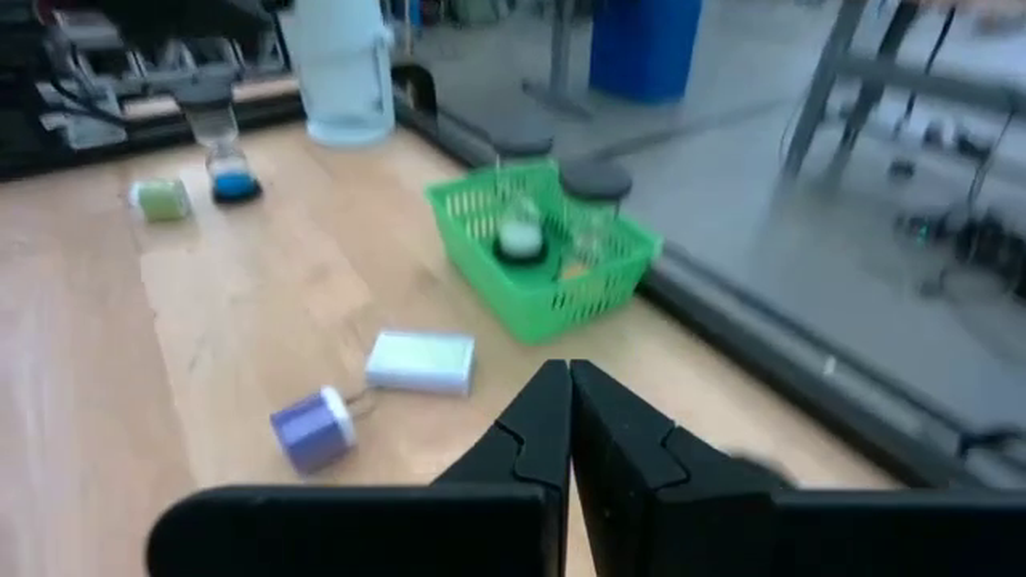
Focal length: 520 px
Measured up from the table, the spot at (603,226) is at 2.6 in.
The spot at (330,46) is 4.2 in above the table.
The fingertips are 6.6 in off the table.
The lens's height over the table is 9.8 in.
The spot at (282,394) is 0.0 in above the table.
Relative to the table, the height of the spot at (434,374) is 0.6 in.
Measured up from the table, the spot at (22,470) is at 0.0 in.
